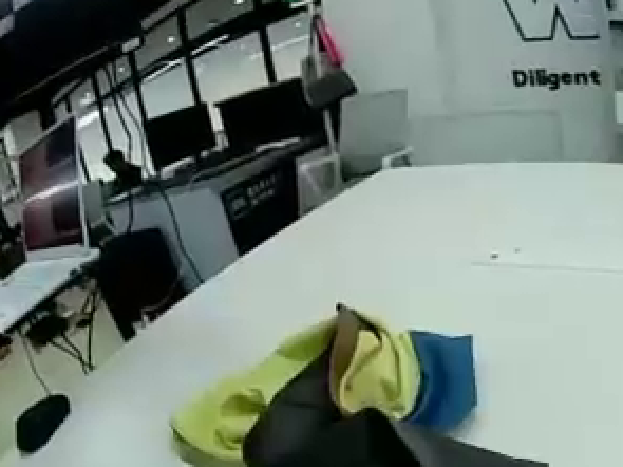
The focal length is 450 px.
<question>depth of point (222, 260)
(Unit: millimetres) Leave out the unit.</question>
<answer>2435</answer>
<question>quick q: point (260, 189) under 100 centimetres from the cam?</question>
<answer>Nope</answer>
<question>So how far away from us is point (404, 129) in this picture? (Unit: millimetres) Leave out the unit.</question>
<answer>2335</answer>
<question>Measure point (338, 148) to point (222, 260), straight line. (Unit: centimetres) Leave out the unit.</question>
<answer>94.7</answer>
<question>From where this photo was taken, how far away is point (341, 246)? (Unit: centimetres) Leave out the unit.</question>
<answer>76.9</answer>
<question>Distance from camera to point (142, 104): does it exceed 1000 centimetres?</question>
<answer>Nope</answer>
